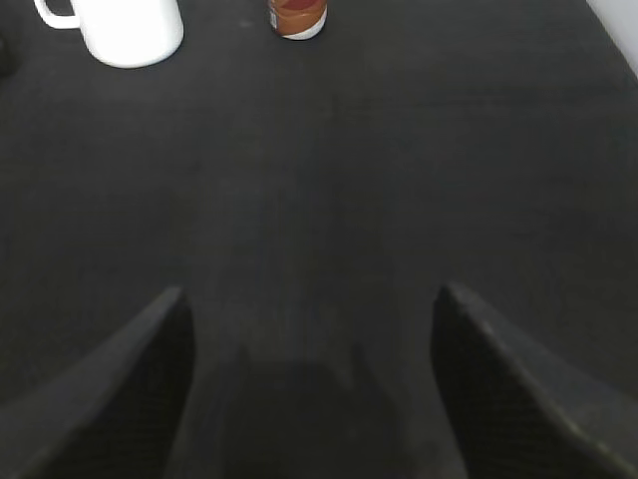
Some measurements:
**Is the point at (346, 377) or is the point at (380, 202) the farther one from the camera? Return JSON.**
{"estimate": "point at (380, 202)"}

**Compute the norm of the vector from the point at (258, 170) to the point at (357, 382). I need it in metres. Return JSON.**
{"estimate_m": 0.162}

**Estimate the camera's range to the point at (452, 71). I need it in metres. Return JSON.**
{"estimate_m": 0.408}

**Between the point at (528, 91) and the point at (335, 208), what's closest to the camera? Return JSON.**
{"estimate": "point at (335, 208)"}

**At what distance from the camera does the point at (258, 170) appear? I need it in metres. Return JSON.**
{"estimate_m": 0.337}

**Need depth of the point at (357, 382) from the camera. I need it in metres. Return JSON.**
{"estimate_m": 0.239}

**If I drew a straight line from the point at (528, 91) to the point at (452, 71), how long would it be? I need it in metres. Return JSON.**
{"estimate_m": 0.062}

**The point at (380, 202) to the point at (346, 377), how far? I need it in metres. Return JSON.**
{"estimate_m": 0.119}

